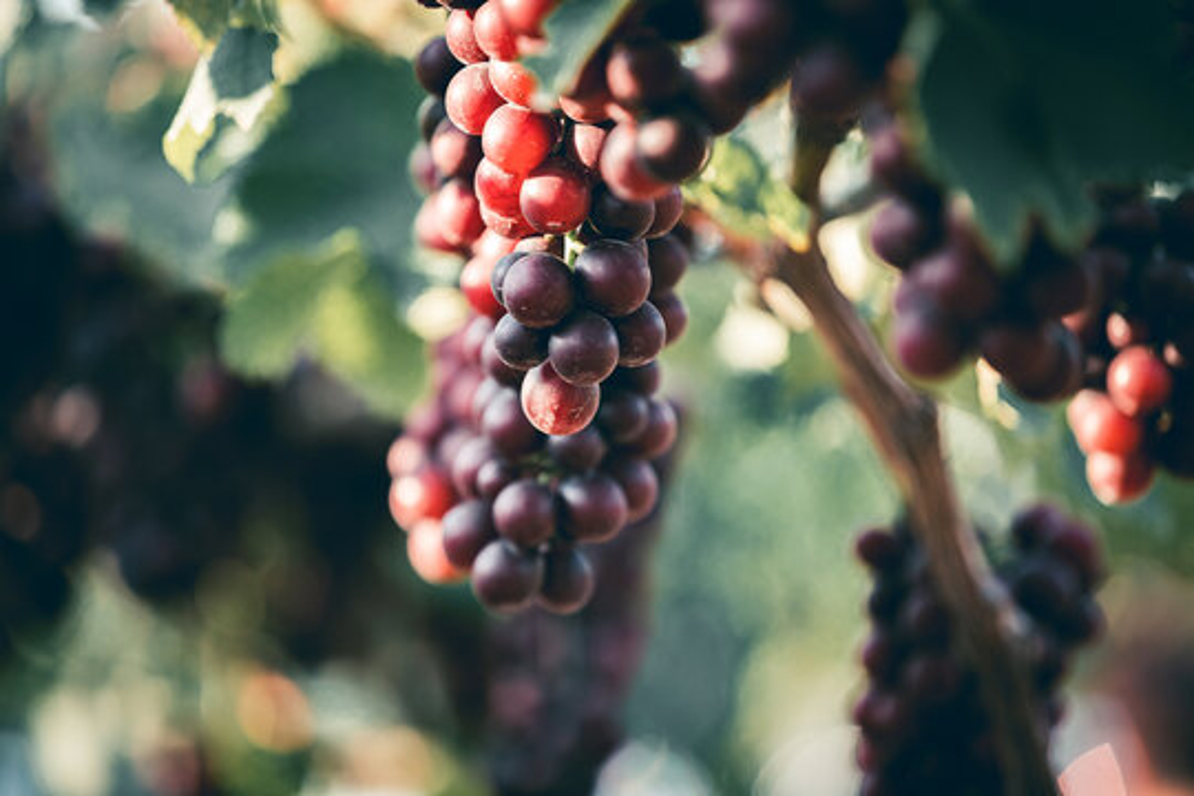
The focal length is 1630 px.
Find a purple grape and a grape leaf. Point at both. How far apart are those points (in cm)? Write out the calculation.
Purple grape: pixel (584, 350), depth ≈ 33.8 cm
Grape leaf: pixel (334, 164), depth ≈ 54.8 cm
Gap across the image ≈ 10.9 cm
Depth gap = 54.8 - 33.8 = 21.0 cm
Straight-line distance = sqrt(gap across the image^2 + depth gap^2) = sqrt(10.9^2 + 21.0^2) = 23.7 cm
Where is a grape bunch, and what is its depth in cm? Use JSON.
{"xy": [522, 474], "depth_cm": 39.1}
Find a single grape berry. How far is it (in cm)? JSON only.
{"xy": [558, 401], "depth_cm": 34.7}
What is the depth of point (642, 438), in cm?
38.6
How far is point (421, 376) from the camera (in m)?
0.544
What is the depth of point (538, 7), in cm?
31.8
